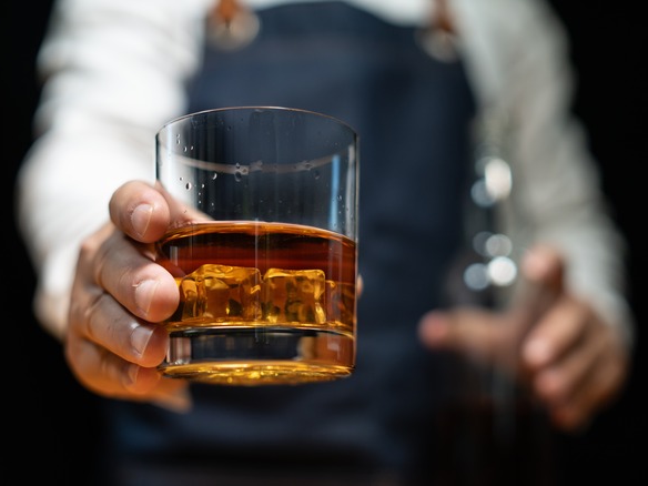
Q: Tell me the actual length of the glass tumbler at 260,244. I need it in cm.
A: 11.0 cm
Q: Give me the width of the glass tumbler at 260,244, please. I need it in cm.
A: 7.8 cm
Q: Work out how far the glass tumbler at 260,244 is from the camera's viewpoint. I need it in cm.
A: 51.3 cm
